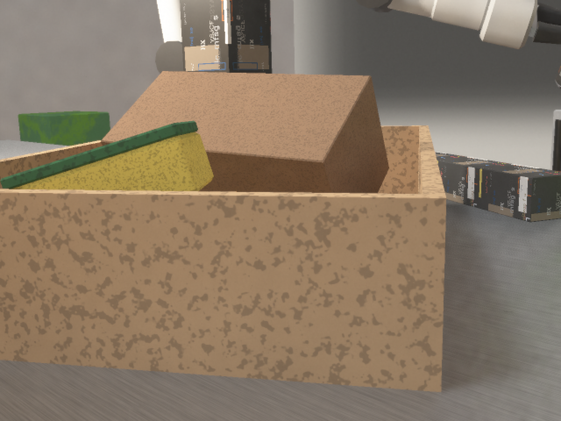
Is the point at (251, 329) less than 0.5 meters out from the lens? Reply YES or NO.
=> YES
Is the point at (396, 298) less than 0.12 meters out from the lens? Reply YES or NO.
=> NO
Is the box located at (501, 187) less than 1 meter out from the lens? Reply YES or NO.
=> YES
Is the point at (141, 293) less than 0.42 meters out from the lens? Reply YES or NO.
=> YES
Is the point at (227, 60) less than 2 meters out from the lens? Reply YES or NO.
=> YES
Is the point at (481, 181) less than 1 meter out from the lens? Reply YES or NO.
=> YES
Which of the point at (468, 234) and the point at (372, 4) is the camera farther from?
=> point at (372, 4)
